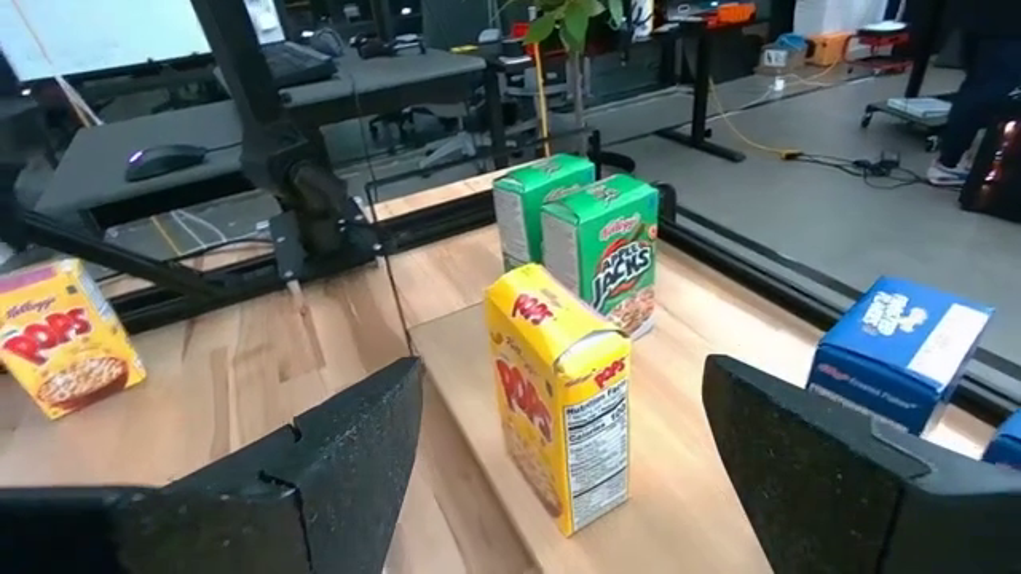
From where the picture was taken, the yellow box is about 221 millimetres away.
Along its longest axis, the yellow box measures 136 millimetres.
